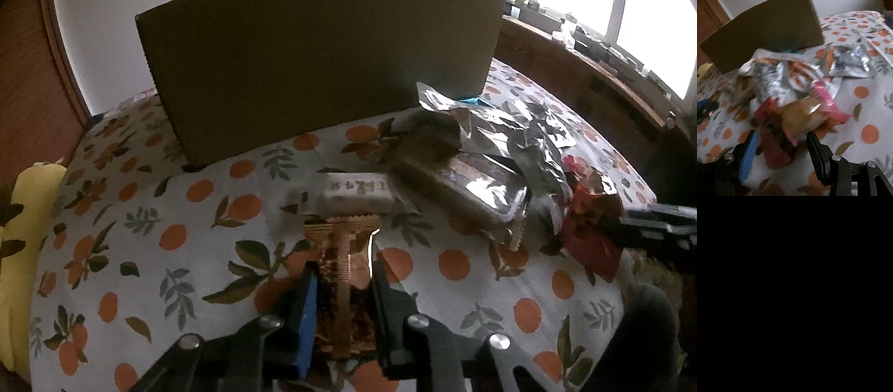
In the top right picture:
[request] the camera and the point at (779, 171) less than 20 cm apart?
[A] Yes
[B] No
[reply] A
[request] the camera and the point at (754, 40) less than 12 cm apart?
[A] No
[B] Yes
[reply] A
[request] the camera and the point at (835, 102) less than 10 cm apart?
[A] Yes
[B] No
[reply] B
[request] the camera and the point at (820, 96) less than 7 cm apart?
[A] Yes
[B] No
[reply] B
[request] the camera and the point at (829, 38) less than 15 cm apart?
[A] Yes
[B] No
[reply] B
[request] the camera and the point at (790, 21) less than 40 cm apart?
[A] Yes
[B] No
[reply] A
